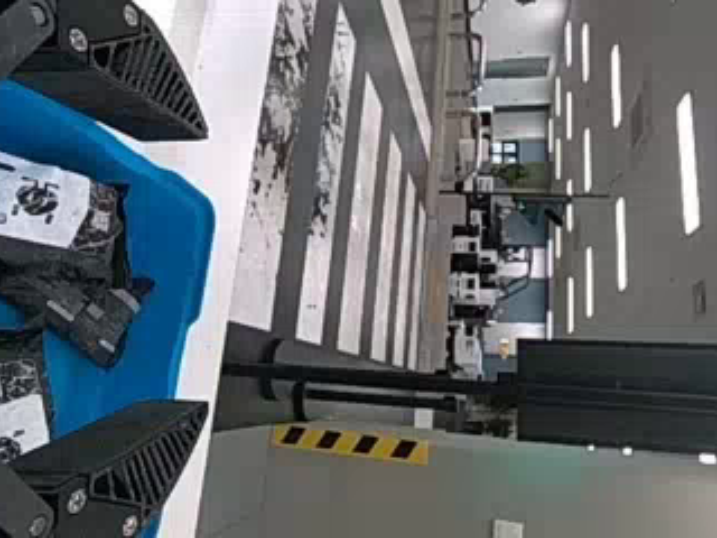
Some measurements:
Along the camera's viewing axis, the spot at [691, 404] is 1.39 m out.
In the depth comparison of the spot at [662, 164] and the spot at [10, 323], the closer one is the spot at [10, 323].
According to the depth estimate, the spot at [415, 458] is 2.26 m from the camera.
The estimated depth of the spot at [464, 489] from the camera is 2.17 m.
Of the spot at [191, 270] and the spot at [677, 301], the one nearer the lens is the spot at [191, 270].
